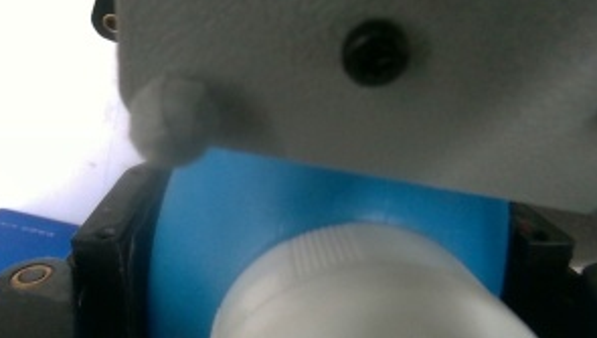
Please report the distance between the lens and the bottle @ column 310, row 211.
A) 0.016m
B) 0.008m
C) 0.034m
D) 0.069m

D) 0.069m

Estimate the camera's range to point column 395, row 193.
A) 0.017m
B) 0.071m
C) 0.035m

B) 0.071m

From where this photo was taken, how far away is the white cap @ column 375, row 320?
A) 0.014m
B) 0.051m
C) 0.027m
D) 0.099m

B) 0.051m

Give the depth of point column 69, row 203 relative to the camera.
A) 0.224m
B) 0.095m
C) 0.146m
D) 0.344m

D) 0.344m

What's the camera depth reading for point column 290, row 268?
A) 0.041m
B) 0.091m
C) 0.136m
D) 0.061m

D) 0.061m

how far away is the white cap @ column 375, row 320 from the bottle @ column 310, row 211
A) 0.065m
B) 0.021m
C) 0.037m

B) 0.021m

From where this photo was taken, how far away is point column 559, row 318?
A) 0.052m
B) 0.122m
C) 0.080m
D) 0.034m

C) 0.080m

Distance of point column 573, row 328 relative to point column 69, row 203?
A) 0.356m
B) 0.162m

A) 0.356m

